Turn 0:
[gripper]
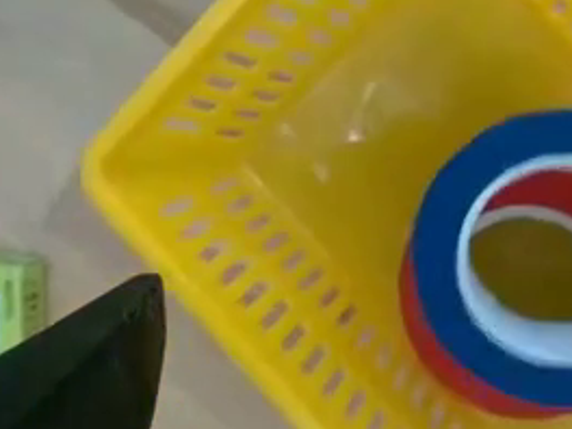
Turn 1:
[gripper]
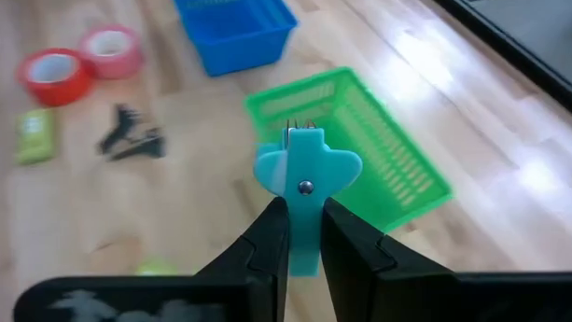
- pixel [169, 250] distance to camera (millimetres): 245
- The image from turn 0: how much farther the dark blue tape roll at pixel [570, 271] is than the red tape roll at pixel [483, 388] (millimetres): 28
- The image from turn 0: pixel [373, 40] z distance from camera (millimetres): 193
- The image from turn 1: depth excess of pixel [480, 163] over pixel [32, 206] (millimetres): 71
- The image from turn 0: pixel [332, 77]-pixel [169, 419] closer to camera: pixel [332, 77]
